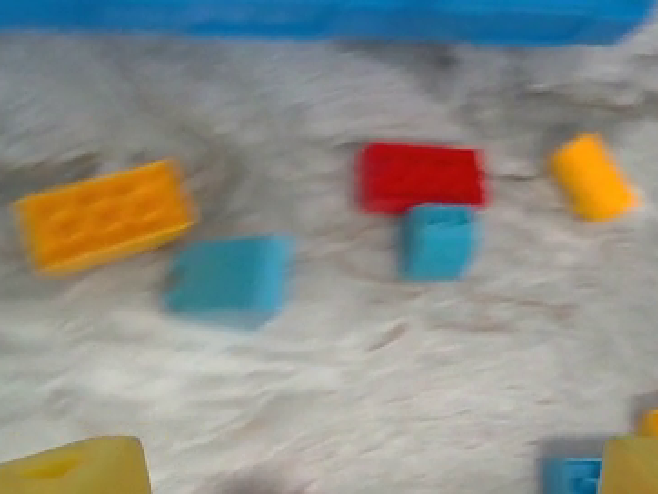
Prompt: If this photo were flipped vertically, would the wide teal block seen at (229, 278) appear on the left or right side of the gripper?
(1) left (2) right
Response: 1

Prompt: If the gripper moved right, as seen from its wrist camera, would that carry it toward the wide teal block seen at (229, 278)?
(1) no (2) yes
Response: 1

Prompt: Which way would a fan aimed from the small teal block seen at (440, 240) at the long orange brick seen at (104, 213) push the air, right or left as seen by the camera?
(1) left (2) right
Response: 1

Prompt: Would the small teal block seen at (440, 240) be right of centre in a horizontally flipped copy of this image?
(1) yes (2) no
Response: 2

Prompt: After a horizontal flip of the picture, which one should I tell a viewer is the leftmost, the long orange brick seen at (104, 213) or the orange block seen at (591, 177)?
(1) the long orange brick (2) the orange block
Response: 2

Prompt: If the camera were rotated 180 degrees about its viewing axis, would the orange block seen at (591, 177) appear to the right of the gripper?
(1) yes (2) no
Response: 2

